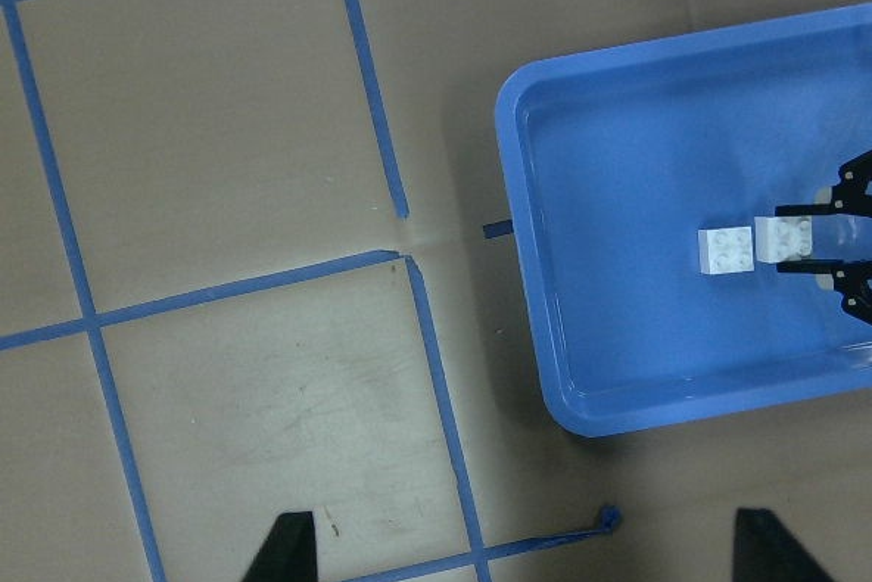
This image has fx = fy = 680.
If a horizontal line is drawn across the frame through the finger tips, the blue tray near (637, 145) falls above it.
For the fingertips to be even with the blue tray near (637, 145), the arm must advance 36 centimeters.
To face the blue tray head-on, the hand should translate 10 centimeters to the right and 11 centimeters up.
